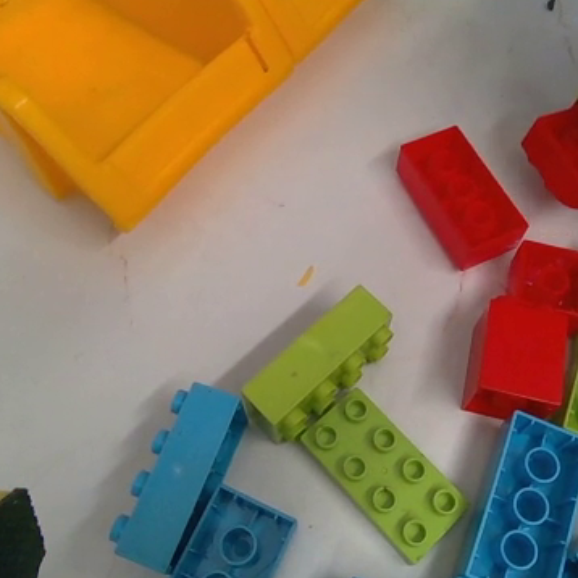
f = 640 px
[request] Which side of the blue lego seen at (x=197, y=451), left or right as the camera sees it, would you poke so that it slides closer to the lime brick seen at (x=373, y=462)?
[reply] left
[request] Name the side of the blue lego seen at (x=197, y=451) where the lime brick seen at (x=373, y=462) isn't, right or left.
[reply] left
